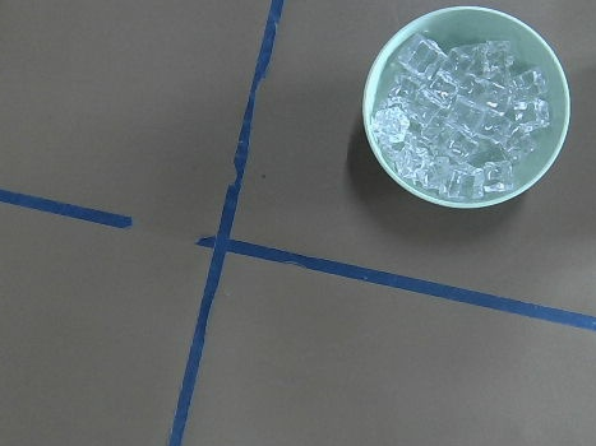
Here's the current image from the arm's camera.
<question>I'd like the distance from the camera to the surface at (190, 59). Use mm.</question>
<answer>The camera is 467 millimetres from the surface at (190, 59).</answer>
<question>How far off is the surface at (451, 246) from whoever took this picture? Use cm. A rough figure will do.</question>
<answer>43 centimetres.</answer>
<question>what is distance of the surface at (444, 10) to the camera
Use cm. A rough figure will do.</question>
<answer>39 centimetres.</answer>
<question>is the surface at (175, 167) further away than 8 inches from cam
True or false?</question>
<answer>True</answer>
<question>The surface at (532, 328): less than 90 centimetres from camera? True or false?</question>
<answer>True</answer>
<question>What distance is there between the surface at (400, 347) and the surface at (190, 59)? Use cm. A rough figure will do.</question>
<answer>About 27 centimetres, straight-line.</answer>
